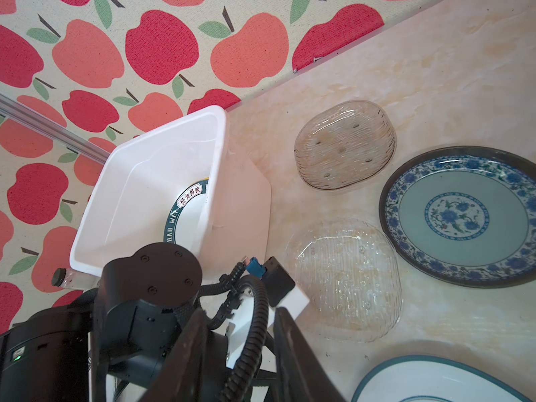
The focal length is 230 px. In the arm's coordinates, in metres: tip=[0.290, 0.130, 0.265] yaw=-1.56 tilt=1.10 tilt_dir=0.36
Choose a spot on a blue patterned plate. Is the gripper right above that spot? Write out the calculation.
Blue patterned plate: pixel (467, 215)
Going straight down, the gripper lands at: (354, 332)
Error right in the image ≈ 0.144 m
Error up in the image ≈ 0.106 m
Image right, in the arm's axes = (cos(yaw), sin(yaw)) = (cos(-1.56), sin(-1.56)) = (0.011, -1.000)
Image up, in the arm's axes = (-sin(yaw), cos(yaw)) = (1.000, 0.011)
Move = error right · image right + error up · image up = 0.144 · (0.011, -1.000) + 0.106 · (1.000, 0.011) = (0.108, -0.143) m
Target = tip + move = (0.290, 0.130) + (0.108, -0.143) = (0.398, -0.013) m
Length of the move = √(0.108² + (-0.143)²) = 0.179 m
Lined up (within 0.02 m)? 0.179 ≥ 0.02, so no
